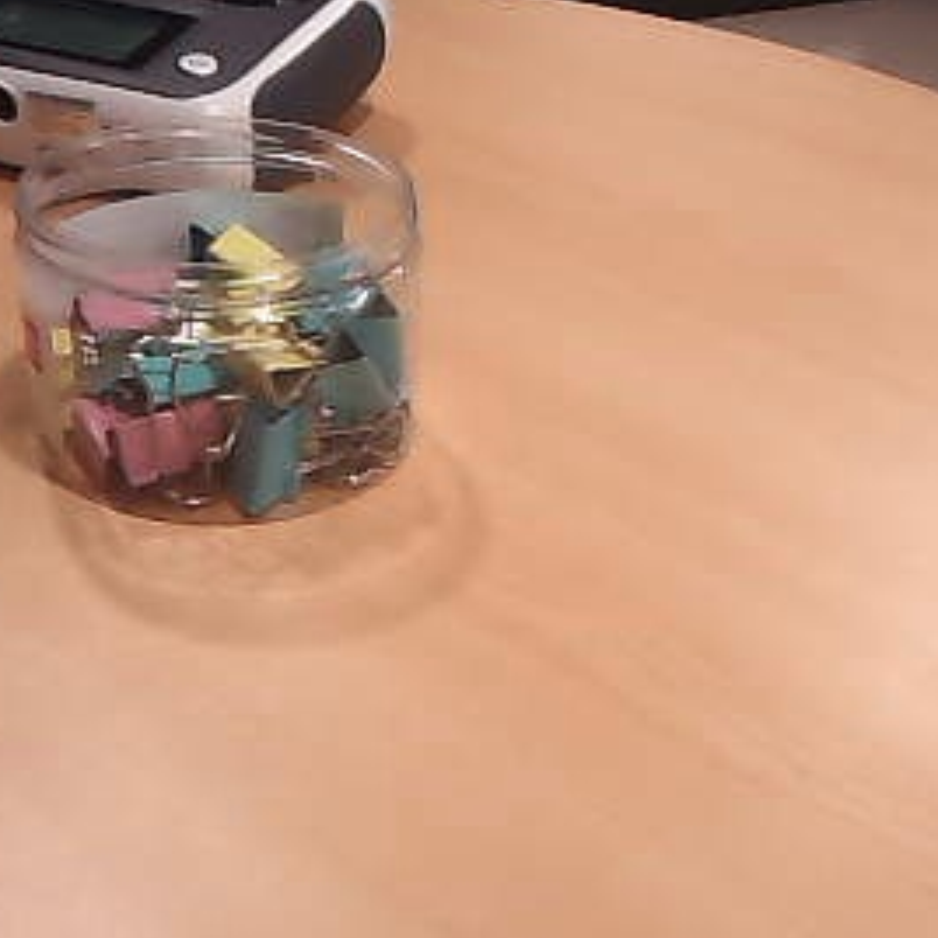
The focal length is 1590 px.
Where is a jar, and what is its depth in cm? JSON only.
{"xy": [215, 271], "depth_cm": 36.5}
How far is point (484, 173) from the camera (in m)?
0.591
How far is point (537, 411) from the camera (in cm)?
44.1
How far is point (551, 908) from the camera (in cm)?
28.6
